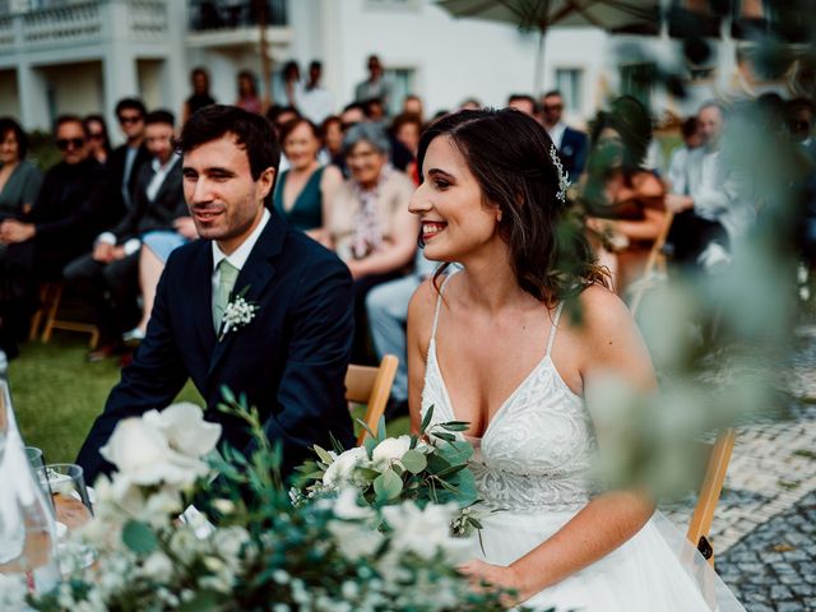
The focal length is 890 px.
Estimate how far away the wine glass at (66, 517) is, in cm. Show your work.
Edge pixels: (64, 464), (82, 569)
Physical size ≈ 22.2 cm
Apparent size = √((82 − 64)² + (569 − 464)²) = 107 px
Depth = focal length × physical size / apparent size = 890 × 22.2 / 107 = 184.7 cm
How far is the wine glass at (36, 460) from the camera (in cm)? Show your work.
Edge pixels: (29, 446), (37, 471)
Physical size ≈ 5.3 cm
Apparent size = √((37 − 29)² + (471 − 446)²) = 26 px
Depth = focal length × physical size / apparent size = 890 × 5.3 / 26 = 181.4 cm
